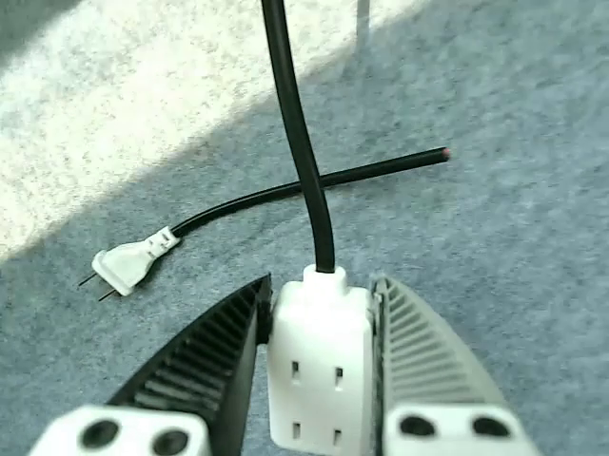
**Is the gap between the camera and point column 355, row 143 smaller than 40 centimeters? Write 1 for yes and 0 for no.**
1

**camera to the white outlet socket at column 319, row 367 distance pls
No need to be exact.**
I'd say 12 centimeters.

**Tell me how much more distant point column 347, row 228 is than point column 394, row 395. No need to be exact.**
Just about 11 centimeters.

